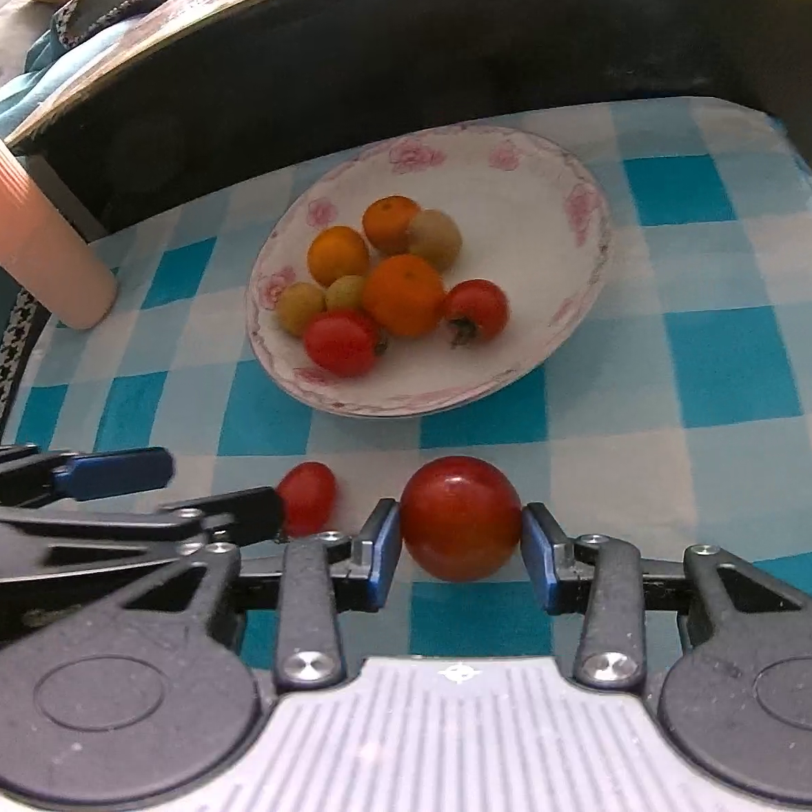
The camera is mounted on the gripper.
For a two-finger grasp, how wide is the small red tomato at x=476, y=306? 0.028 m
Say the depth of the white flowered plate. 0.253 m
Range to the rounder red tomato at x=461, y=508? 0.137 m
